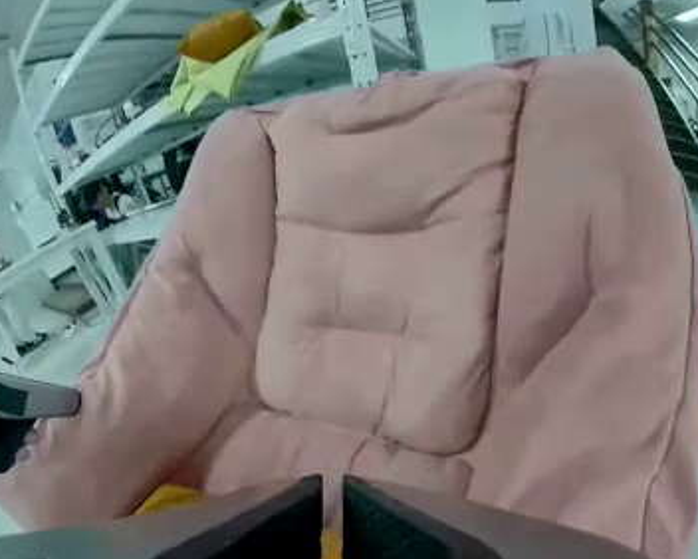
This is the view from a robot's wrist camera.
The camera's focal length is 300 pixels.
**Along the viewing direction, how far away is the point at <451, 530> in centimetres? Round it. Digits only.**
6

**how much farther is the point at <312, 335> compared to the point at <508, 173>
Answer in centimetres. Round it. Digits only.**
9

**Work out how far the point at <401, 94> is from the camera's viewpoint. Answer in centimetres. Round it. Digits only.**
36

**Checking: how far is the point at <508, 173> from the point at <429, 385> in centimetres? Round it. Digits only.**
27

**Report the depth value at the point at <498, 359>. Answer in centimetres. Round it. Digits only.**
29

